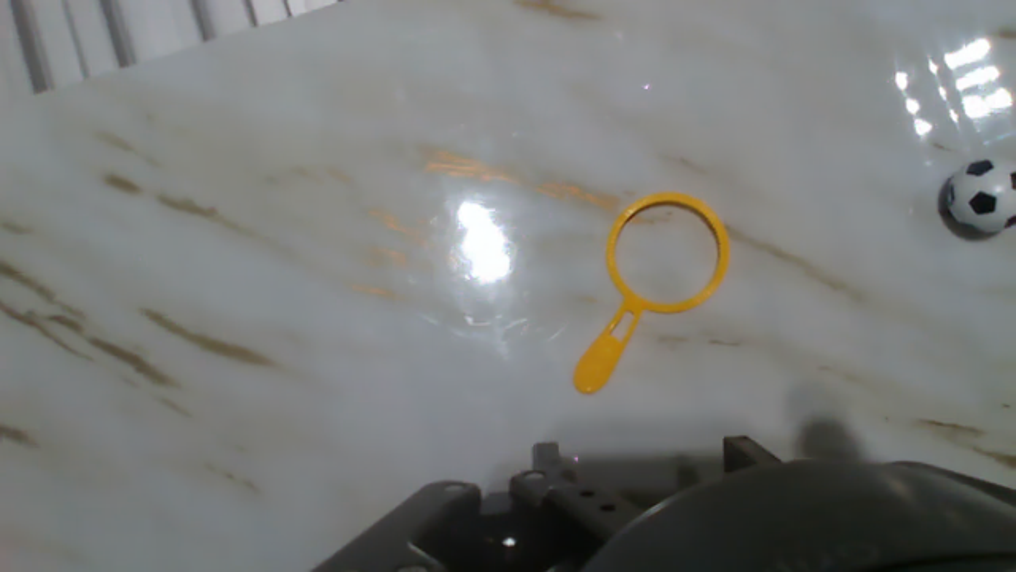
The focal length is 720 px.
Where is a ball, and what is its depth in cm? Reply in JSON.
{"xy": [981, 183], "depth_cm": 33.1}
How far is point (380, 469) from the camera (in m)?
0.351
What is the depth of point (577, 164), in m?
0.362
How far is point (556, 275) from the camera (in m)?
0.358
